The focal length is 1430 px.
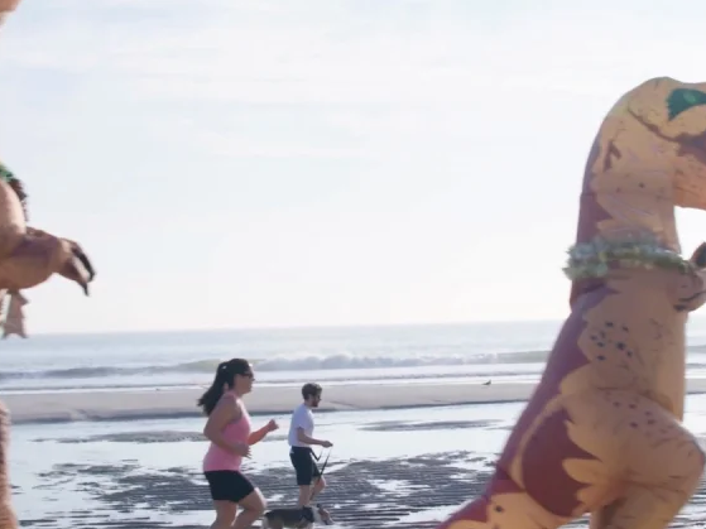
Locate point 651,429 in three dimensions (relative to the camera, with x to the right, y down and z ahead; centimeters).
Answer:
(105, 58, 500)

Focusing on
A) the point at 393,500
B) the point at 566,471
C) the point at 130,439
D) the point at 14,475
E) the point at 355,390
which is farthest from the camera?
the point at 355,390

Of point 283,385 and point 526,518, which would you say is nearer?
point 526,518

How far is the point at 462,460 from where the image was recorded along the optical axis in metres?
14.4

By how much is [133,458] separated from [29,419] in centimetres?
821

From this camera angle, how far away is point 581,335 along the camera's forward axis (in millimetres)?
5171

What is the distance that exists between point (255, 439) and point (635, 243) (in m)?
4.46

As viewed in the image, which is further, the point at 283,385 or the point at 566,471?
the point at 283,385

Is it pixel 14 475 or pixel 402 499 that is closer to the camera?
pixel 402 499

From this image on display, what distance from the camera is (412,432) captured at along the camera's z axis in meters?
18.7

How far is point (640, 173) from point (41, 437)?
15.2m

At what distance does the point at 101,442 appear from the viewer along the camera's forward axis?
18.1 meters

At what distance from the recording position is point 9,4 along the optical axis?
4.82 meters

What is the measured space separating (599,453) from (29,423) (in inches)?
729

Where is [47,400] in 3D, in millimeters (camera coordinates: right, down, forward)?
(-6046, 2702, 28354)

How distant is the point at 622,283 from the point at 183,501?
691 centimetres

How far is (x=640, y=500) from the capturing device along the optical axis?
510 centimetres

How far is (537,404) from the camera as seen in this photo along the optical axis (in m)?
5.15

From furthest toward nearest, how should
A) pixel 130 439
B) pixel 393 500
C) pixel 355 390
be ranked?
pixel 355 390
pixel 130 439
pixel 393 500

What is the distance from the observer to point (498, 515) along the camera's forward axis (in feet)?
16.5

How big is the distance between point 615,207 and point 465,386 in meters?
26.2

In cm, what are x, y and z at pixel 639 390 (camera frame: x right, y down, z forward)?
(103, 45, 512)

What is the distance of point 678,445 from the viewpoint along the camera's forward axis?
5.03m
